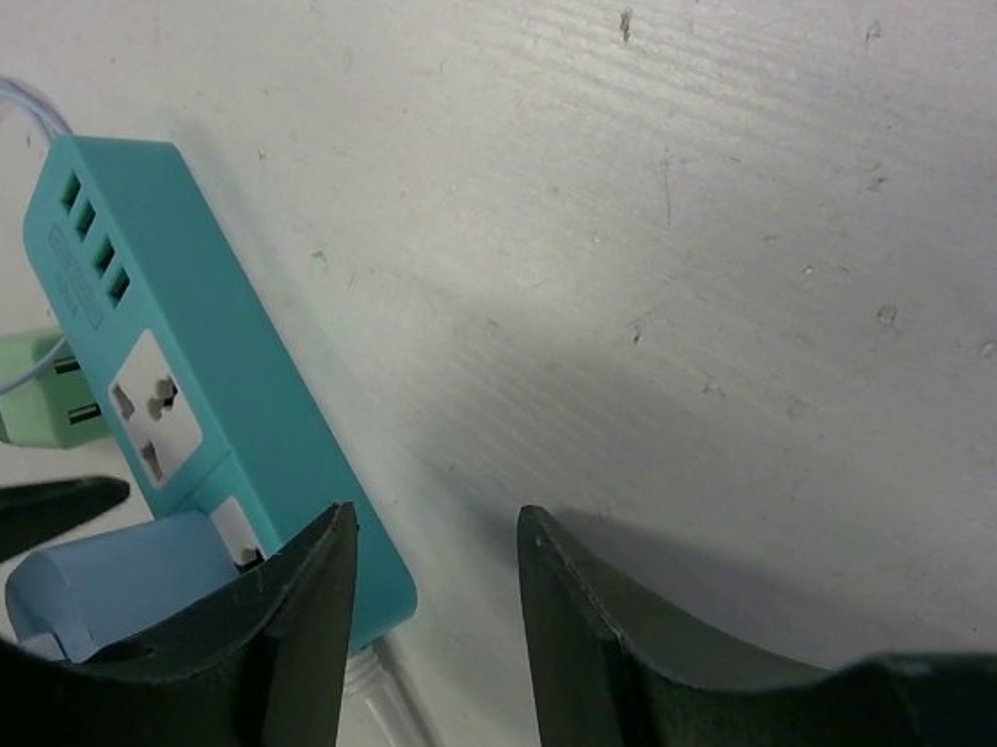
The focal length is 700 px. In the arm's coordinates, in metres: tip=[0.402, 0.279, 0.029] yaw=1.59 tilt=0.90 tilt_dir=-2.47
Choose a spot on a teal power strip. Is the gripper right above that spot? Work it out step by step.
Teal power strip: at (207, 303)
Spot straight below the gripper: (483, 502)
Gap right in the image ≈ -0.075 m
Gap up in the image ≈ 0.045 m
Image right, in the arm's axes = (cos(yaw), sin(yaw)) = (cos(1.59), sin(1.59)) = (-0.019, 1.000)
Image up, in the arm's axes = (-sin(yaw), cos(yaw)) = (-1.000, -0.019)
Move = gap right * image right + gap up * image up = -0.075 * (-0.019, 1.000) + 0.045 * (-1.000, -0.019) = (-0.044, -0.076) m
New position = tip + move = (0.402, 0.279) + (-0.044, -0.076) = (0.358, 0.203) m
Length of the move = sqrt((-0.044)^2 + (-0.076)^2) = 0.088 m
Lined up (within 0.02 m)? 0.088 >= 0.02, so no
